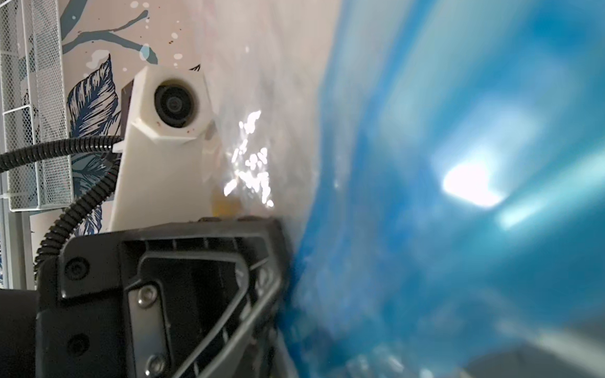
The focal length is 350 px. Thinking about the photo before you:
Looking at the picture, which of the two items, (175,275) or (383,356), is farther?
(175,275)

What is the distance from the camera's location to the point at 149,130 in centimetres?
15.4

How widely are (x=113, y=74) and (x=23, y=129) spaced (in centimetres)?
16.7

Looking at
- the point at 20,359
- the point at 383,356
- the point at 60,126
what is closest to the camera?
the point at 383,356

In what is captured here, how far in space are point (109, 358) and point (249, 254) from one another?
0.07 metres

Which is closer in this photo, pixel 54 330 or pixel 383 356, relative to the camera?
pixel 383 356

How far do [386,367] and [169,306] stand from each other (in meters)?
0.07

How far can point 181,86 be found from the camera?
0.526 ft

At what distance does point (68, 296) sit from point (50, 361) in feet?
0.06

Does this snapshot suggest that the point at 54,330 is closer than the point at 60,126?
Yes

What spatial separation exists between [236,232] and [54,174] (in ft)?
1.96

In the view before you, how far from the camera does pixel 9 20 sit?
53.5cm

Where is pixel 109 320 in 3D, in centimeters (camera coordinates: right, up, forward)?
(-7.1, -4.4, 13.3)

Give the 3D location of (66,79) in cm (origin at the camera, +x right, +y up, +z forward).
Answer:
(-42.8, 18.6, 61.5)

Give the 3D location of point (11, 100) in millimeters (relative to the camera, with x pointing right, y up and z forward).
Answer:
(-466, 133, 543)

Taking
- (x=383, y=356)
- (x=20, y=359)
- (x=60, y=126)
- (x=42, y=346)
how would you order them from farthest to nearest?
(x=60, y=126), (x=20, y=359), (x=42, y=346), (x=383, y=356)

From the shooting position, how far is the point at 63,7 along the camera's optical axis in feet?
1.99

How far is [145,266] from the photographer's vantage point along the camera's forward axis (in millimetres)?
128

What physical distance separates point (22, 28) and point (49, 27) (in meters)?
0.04

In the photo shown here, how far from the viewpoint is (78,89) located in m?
0.62

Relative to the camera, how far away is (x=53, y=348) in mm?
126

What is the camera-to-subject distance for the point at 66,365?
0.414 feet

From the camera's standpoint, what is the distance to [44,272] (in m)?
0.13
